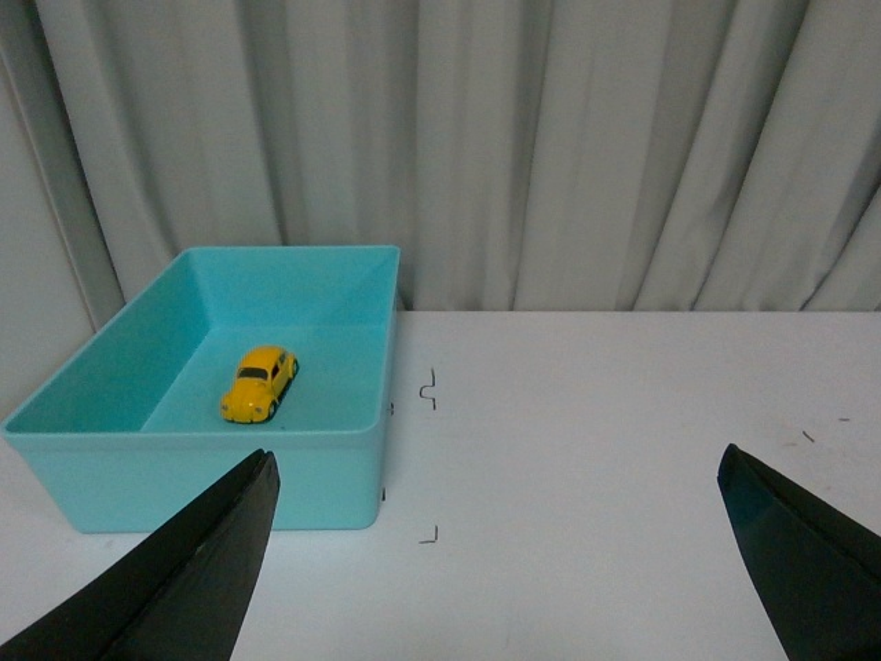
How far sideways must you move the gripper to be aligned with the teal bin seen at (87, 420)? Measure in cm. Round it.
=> left by 29
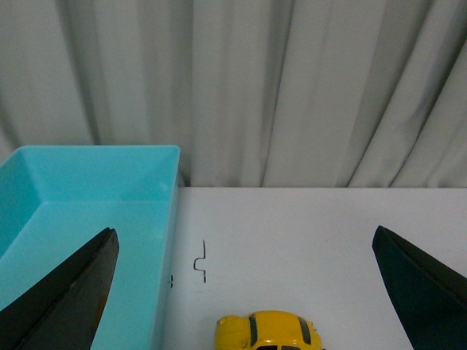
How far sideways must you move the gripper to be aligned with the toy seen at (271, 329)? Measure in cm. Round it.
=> right by 5
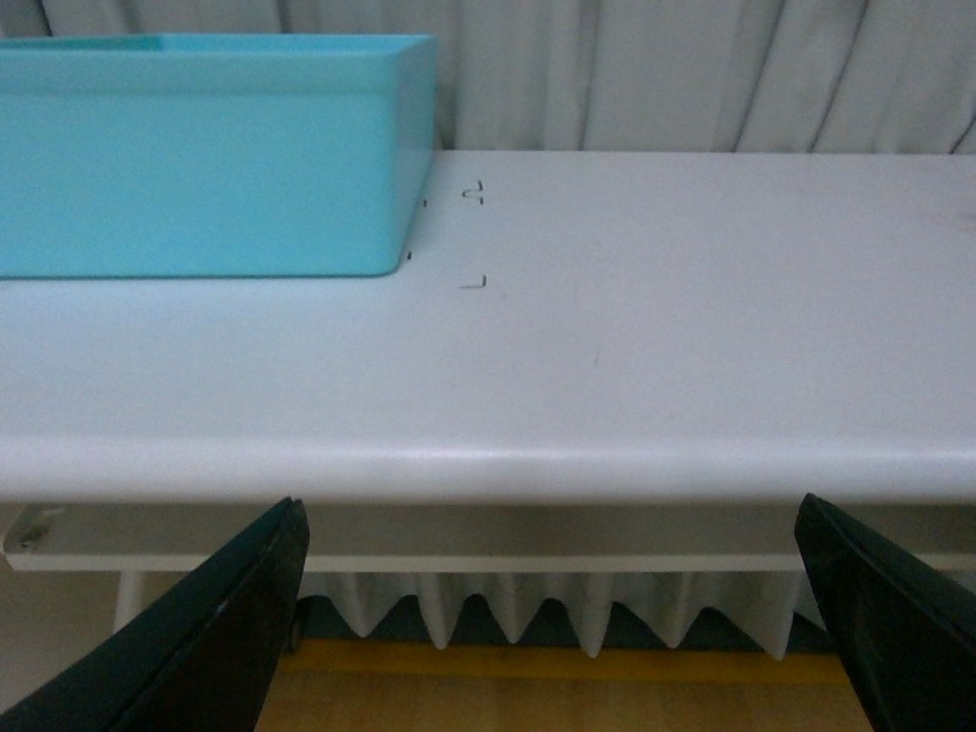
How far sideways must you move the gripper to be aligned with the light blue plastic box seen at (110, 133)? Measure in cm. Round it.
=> left by 19
